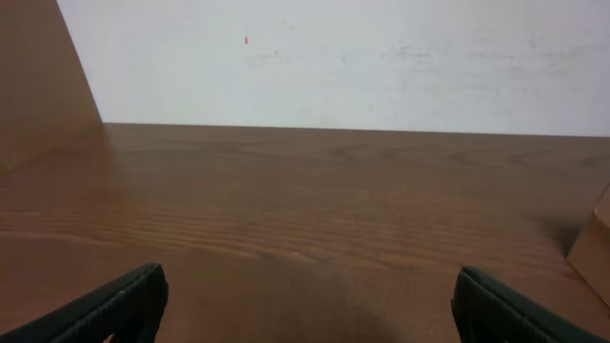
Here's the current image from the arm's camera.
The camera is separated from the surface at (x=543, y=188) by 0.429 metres.
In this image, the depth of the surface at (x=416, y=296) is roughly 0.286 metres.
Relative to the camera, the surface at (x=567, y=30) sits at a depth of 0.492 metres.
